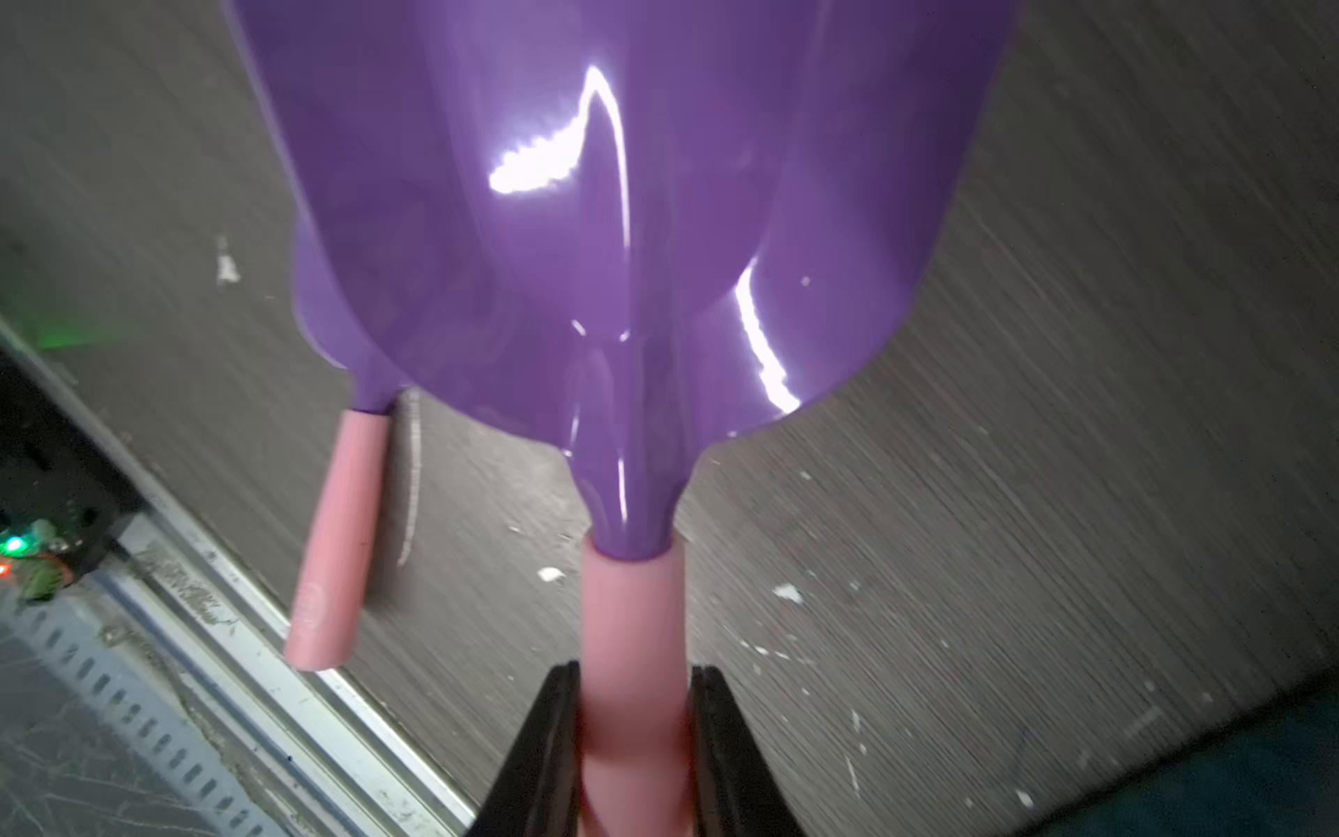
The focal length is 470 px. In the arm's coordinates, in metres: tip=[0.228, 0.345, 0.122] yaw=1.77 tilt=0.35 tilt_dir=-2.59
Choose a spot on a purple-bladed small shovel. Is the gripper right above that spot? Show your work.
Purple-bladed small shovel: pixel (332, 579)
Where the gripper would land: (647, 689)
Offset right in the image ≈ -0.141 m
Offset up in the image ≈ -0.025 m (measured in the arm's xy plane; from this camera angle, the point appears above the landing spot)
Image right, in the arm's axes = (cos(yaw), sin(yaw)) = (cos(1.77), sin(1.77)) = (-0.198, 0.980)
Image up, in the arm's axes = (-sin(yaw), cos(yaw)) = (-0.980, -0.198)
Move = offset right × image right + offset up × image up = -0.141 × (-0.198, 0.980) + (-0.025) × (-0.980, -0.198) = (0.052, -0.133) m
Goal = tip + move = (0.228, 0.345) + (0.052, -0.133) = (0.280, 0.212) m
Distance to move = √(0.052² + (-0.133)²) = 0.143 m
Lined up (within 0.02 m)? 0.143 ≥ 0.02, so no
